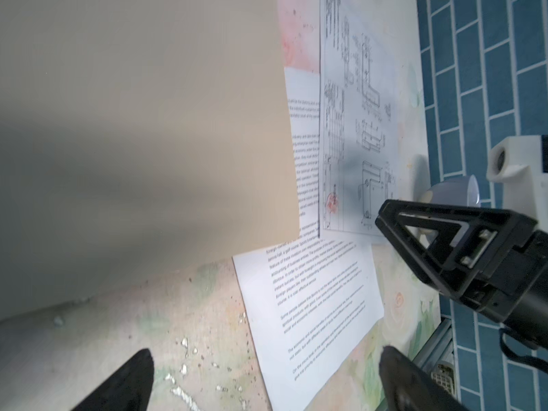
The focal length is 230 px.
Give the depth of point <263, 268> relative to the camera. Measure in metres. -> 0.192 m
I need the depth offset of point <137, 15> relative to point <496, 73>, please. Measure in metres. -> -0.357 m
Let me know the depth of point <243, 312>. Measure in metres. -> 0.175 m
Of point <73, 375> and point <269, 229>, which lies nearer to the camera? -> point <73, 375>
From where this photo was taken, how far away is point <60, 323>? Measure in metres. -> 0.104 m
